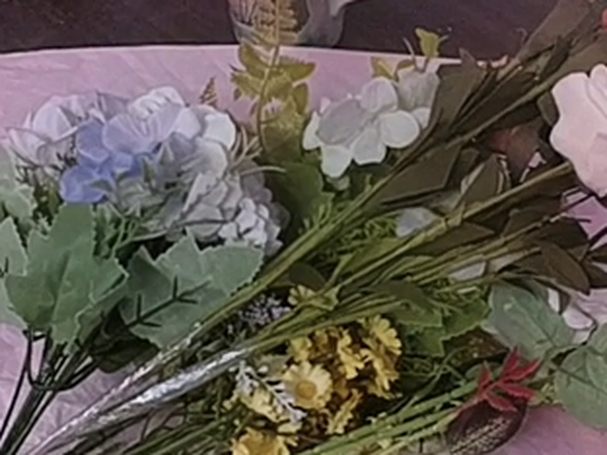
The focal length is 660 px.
What is the distance between the camera and the spot at (271, 8)? No need to be exact.

About 15 in

When you look at this photo, can you tell me which of the two, the spot at (510, 354) or the spot at (314, 16), is positioned farther away from the camera that took it?

The spot at (314, 16)

closest to cam between the spot at (283, 4) and the spot at (261, 368)?

The spot at (261, 368)

